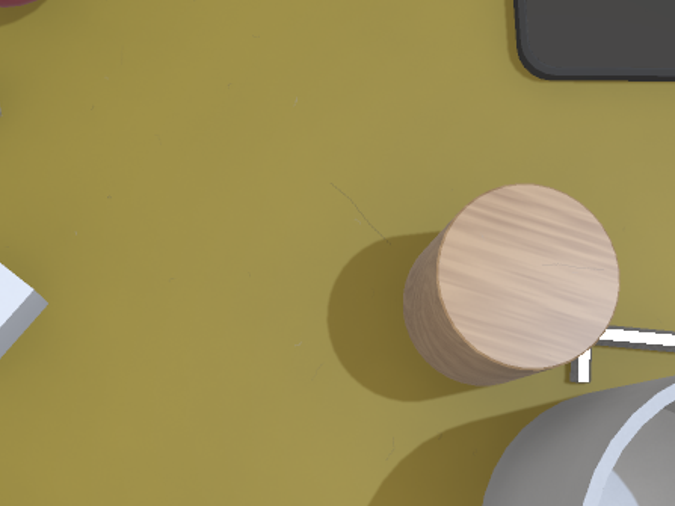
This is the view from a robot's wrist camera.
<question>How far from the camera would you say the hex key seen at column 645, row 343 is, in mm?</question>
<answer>323</answer>
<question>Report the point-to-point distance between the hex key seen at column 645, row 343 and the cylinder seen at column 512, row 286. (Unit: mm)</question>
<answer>71</answer>
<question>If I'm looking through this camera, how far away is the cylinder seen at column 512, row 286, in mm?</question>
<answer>272</answer>
